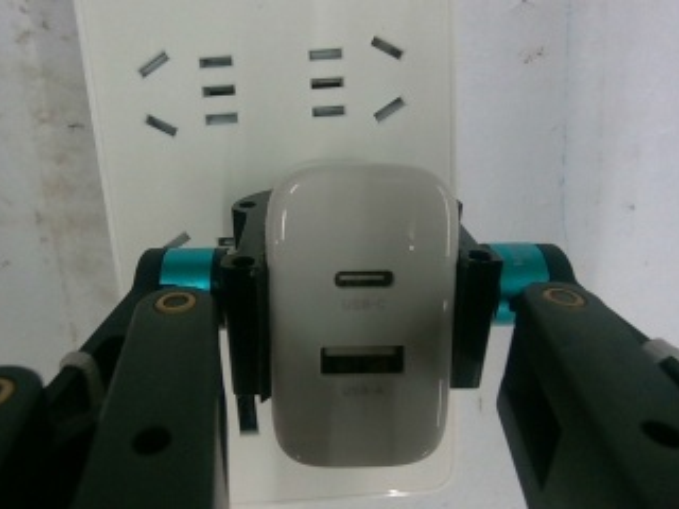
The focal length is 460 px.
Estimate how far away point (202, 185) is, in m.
0.111
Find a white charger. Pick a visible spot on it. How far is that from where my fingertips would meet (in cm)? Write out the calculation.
Where the fingertips would meet: at (341, 281), depth ~ 11.2 cm
White charger: at (363, 217), depth ~ 8.4 cm
Forward = object depth - fingertip depth = 8.4 - 11.2 = -2.8 cm
Right of the fingertips ~ 0.2 cm
Down from the fingertips ~ -1.3 cm
Total distance = sqrt(forward**2 + right**2 + down**2) = sqrt((-2.8)**2 + 0.2**2 + (-1.3)**2) = 3.1 cm
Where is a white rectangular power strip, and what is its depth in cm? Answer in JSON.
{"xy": [245, 88], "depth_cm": 10.7}
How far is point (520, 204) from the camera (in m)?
0.142
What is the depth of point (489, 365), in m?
0.151
